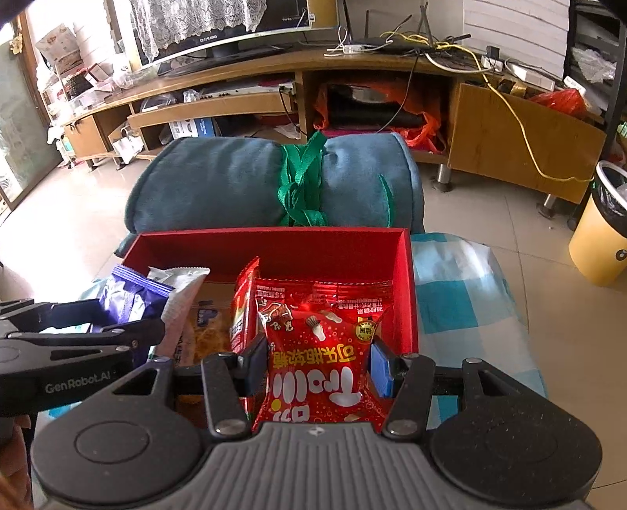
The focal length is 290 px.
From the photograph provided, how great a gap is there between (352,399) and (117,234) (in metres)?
1.06

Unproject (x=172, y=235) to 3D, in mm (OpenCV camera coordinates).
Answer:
(-150, -38, 277)

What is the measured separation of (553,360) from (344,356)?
0.63 metres

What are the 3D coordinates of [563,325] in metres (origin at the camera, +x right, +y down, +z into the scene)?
(0.594, 0.127, 0.506)

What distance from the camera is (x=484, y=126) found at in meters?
0.55

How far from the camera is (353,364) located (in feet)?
0.42

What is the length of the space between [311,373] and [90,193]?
1.62m

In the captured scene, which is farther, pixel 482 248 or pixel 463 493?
pixel 482 248

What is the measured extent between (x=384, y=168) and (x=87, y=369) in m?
0.33

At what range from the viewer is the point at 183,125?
90.7cm

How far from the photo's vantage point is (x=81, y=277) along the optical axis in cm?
75.7

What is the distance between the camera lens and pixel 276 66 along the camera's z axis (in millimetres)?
620

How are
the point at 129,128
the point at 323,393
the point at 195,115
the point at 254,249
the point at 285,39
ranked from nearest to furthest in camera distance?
the point at 323,393 < the point at 254,249 < the point at 195,115 < the point at 285,39 < the point at 129,128

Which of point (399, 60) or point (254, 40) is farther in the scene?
point (254, 40)

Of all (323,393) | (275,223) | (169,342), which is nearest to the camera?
(323,393)

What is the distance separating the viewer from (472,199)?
30.85 inches

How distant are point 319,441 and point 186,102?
98.4cm

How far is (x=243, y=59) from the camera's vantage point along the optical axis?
29.32 inches

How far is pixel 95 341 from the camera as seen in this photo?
10.9cm

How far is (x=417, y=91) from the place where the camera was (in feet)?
2.13

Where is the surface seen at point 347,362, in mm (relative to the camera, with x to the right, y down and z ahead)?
(14, 41, 128)

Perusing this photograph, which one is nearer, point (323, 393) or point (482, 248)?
point (323, 393)

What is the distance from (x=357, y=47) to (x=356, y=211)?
2.010 feet
